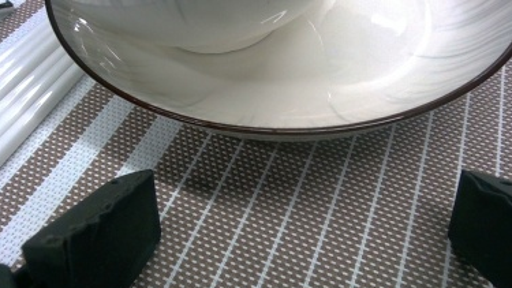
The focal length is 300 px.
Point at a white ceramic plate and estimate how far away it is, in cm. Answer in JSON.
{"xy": [370, 60], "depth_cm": 11.9}
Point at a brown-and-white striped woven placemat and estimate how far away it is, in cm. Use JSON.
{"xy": [303, 245], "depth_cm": 9.3}
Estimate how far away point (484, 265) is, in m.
0.07
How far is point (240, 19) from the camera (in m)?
0.08
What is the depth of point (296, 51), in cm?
12.4
